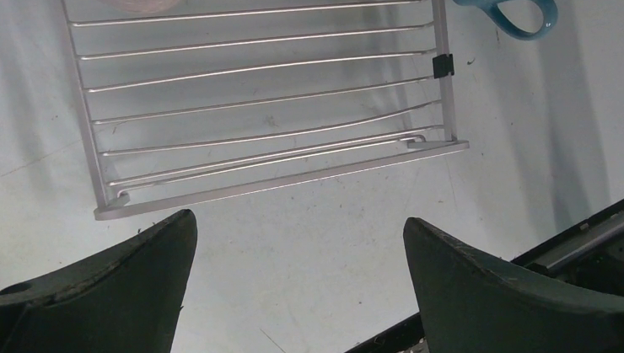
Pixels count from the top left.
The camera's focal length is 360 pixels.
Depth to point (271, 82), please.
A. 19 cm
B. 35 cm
B
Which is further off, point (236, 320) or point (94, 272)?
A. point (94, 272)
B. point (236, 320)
B
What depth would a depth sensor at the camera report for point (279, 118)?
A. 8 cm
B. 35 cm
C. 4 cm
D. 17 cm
B
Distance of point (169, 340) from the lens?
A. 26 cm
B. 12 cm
B
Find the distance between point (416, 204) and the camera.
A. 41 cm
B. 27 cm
A
